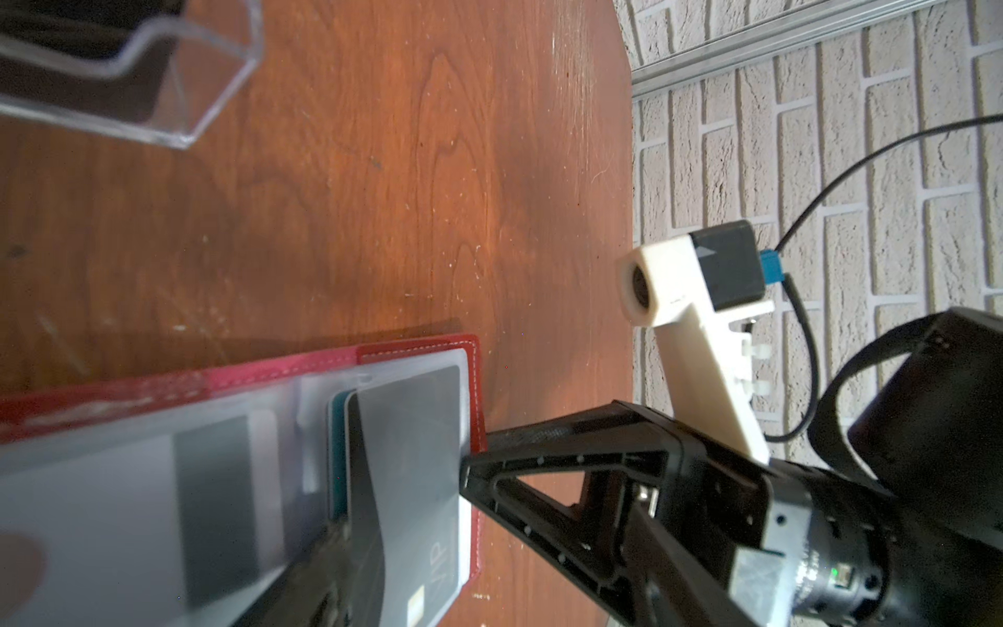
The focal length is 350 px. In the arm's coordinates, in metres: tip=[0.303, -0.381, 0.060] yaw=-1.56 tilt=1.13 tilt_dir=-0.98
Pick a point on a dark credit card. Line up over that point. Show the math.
Dark credit card: at (412, 461)
Going straight down, the gripper lands at: (391, 501)
Error right in the image ≈ 0.010 m
Error up in the image ≈ 0.009 m
Image right, in the arm's axes = (cos(yaw), sin(yaw)) = (cos(-1.56), sin(-1.56)) = (0.011, -1.000)
Image up, in the arm's axes = (-sin(yaw), cos(yaw)) = (1.000, 0.011)
Move = error right · image right + error up · image up = 0.010 · (0.011, -1.000) + 0.009 · (1.000, 0.011) = (0.009, -0.010) m
New position = tip + move = (0.303, -0.381) + (0.009, -0.010) = (0.312, -0.391) m
Length of the move = √(0.009² + (-0.010)²) = 0.013 m
Lined up already (within 0.02 m)? 0.013 < 0.02, so yes
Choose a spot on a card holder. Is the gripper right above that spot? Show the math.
Card holder: at (424, 347)
Going straight down, the gripper lands at: (391, 501)
Error right in the image ≈ 0.019 m
Error up in the image ≈ 0.046 m
Image right, in the arm's axes = (cos(yaw), sin(yaw)) = (cos(-1.56), sin(-1.56)) = (0.011, -1.000)
Image up, in the arm's axes = (-sin(yaw), cos(yaw)) = (1.000, 0.011)
Move = error right · image right + error up · image up = 0.019 · (0.011, -1.000) + 0.046 · (1.000, 0.011) = (0.046, -0.018) m
New position = tip + move = (0.303, -0.381) + (0.046, -0.018) = (0.349, -0.399) m
Length of the move = √(0.046² + (-0.018)²) = 0.049 m
Lined up (within 0.02 m)? 0.049 ≥ 0.02, so no
